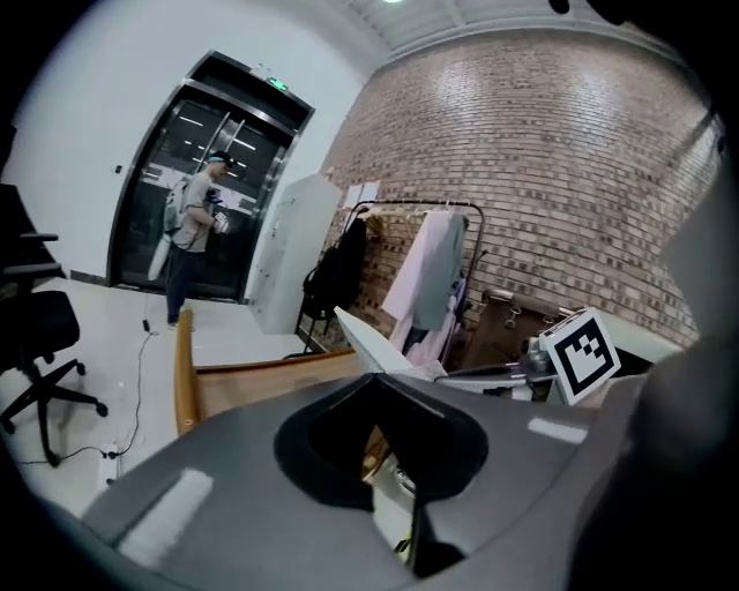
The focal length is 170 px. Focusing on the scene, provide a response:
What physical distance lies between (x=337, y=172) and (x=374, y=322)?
6.686 feet

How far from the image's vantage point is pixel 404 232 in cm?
129.8

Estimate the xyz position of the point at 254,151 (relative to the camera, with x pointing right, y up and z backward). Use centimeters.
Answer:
(-163.0, 197.5, -178.9)

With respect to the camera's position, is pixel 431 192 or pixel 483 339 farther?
pixel 431 192

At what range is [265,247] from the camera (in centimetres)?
206.0

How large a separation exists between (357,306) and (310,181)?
4.591ft

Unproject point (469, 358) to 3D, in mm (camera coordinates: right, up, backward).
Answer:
(338, -229, -529)

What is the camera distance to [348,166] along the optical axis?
1.94m

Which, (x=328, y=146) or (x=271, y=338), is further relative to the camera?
(x=328, y=146)

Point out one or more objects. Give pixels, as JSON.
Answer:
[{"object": "person", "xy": [191, 237]}]

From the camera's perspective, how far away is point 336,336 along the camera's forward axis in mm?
1600

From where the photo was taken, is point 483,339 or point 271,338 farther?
point 271,338

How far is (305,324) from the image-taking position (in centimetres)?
197.8

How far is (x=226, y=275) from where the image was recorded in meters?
2.07

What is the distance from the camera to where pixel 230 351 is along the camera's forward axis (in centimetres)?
123.6

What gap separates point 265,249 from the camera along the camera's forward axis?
2033mm

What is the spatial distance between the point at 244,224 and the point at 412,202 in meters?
2.32

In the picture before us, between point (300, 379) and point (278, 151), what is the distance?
3072 millimetres
